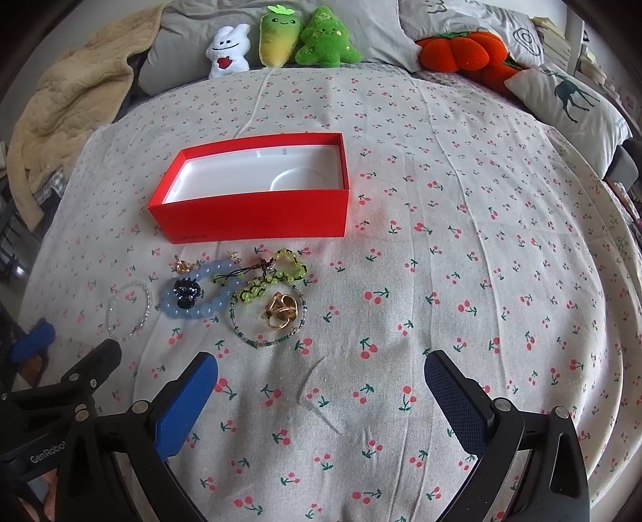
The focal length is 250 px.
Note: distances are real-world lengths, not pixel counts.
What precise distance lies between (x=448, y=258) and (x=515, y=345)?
0.331 ft

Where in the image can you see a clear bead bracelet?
(129, 311)

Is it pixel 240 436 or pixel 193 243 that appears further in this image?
pixel 193 243

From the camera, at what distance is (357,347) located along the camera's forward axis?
6.68 inches

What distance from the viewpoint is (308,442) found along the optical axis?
131 millimetres

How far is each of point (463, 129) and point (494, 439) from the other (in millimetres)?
449

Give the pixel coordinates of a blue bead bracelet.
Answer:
[200,295]

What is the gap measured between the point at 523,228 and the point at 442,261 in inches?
5.83

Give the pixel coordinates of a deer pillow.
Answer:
[569, 100]

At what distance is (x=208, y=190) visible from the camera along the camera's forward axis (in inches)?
8.19

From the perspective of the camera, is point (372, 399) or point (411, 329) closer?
point (372, 399)

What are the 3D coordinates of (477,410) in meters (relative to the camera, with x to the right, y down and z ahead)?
(0.050, 0.041, 0.061)

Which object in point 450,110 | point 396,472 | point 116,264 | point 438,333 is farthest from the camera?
point 450,110

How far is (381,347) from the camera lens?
0.169 meters

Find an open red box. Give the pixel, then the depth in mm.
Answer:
(257, 214), 192 mm

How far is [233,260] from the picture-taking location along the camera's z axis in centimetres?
20.8

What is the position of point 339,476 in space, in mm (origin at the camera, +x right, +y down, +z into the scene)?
(11, 122, 121)

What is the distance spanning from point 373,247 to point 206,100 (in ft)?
1.439

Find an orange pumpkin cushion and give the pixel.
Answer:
[461, 50]

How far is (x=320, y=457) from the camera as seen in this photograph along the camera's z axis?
0.127 metres

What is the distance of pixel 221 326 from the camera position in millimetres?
180

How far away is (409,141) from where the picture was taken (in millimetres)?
297
